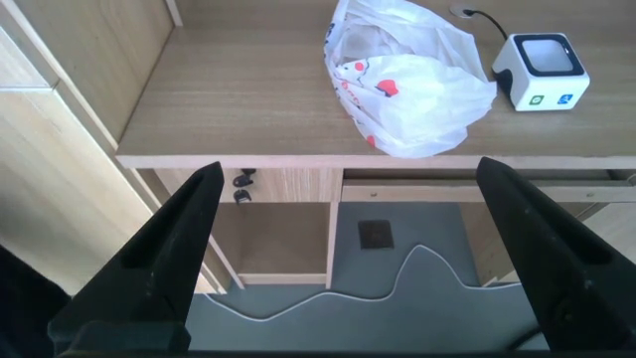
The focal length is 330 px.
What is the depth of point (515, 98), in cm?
49.7
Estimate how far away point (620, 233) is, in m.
0.733
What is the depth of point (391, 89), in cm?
38.1
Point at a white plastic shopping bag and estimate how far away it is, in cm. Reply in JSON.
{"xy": [415, 90], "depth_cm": 37.3}
